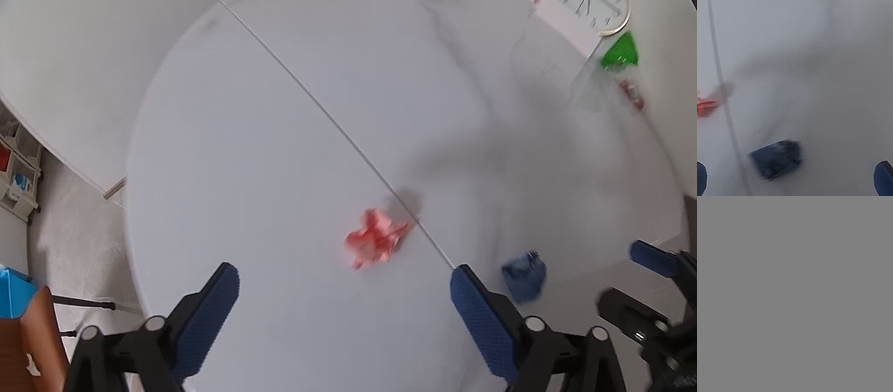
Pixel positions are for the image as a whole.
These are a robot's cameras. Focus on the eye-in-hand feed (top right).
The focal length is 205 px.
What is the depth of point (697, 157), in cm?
22.7
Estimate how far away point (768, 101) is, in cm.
23.9
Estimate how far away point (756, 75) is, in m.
0.260
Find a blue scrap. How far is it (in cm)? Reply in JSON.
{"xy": [778, 158], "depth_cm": 18.6}
